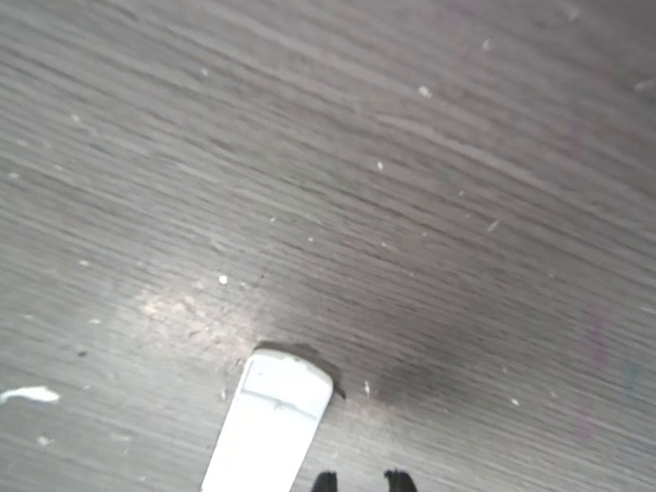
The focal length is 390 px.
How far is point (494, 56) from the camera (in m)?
0.09
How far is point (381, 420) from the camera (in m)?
0.12
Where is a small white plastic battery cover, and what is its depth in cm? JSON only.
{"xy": [284, 391], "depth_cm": 11.2}
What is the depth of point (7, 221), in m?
0.10
